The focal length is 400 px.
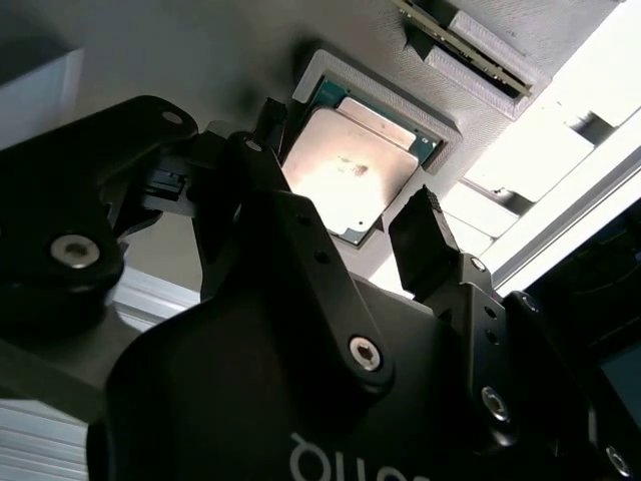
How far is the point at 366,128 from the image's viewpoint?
131 millimetres

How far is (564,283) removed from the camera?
4.349ft

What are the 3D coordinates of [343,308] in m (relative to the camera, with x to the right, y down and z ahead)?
(0.005, 0.013, 0.075)

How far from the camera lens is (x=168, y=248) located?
0.602 ft

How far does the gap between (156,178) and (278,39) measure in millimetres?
61

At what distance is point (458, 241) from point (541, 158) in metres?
0.050

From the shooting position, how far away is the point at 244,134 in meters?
0.119

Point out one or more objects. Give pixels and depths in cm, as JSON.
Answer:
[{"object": "cpu", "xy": [350, 170], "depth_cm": 14.0}]

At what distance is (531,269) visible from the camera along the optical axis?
194 millimetres

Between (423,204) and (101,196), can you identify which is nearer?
(101,196)

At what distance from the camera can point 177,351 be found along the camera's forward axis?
6.3cm

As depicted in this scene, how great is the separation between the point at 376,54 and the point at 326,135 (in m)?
0.031

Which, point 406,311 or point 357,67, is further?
point 357,67

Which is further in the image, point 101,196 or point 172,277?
point 172,277

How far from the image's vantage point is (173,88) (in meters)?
0.138

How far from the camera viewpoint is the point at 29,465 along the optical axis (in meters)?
0.358

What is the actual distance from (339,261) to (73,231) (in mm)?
50

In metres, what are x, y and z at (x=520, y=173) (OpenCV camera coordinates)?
(0.084, -0.027, 0.164)
